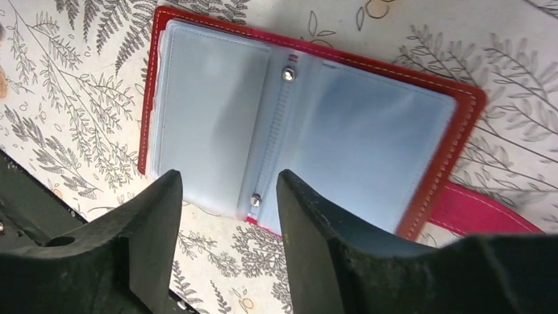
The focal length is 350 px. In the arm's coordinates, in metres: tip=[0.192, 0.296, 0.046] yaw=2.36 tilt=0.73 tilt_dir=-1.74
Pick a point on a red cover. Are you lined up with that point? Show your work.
Red cover: pixel (468, 94)
Spot straight below the gripper: (258, 154)
Offset right in the image ≈ 0.085 m
Offset up in the image ≈ 0.036 m
Image right, in the arm's axes = (cos(yaw), sin(yaw)) = (cos(2.36), sin(2.36)) = (-0.710, 0.704)
Image up, in the arm's axes = (-sin(yaw), cos(yaw)) = (-0.704, -0.710)
Move = offset right × image right + offset up × image up = 0.085 × (-0.710, 0.704) + 0.036 × (-0.704, -0.710) = (-0.086, 0.034) m
New position = tip + move = (0.192, 0.296) + (-0.086, 0.034) = (0.106, 0.330) m
Distance to move = √((-0.086)² + 0.034²) = 0.092 m
Lined up (within 0.02 m)? 0.092 ≥ 0.02, so no
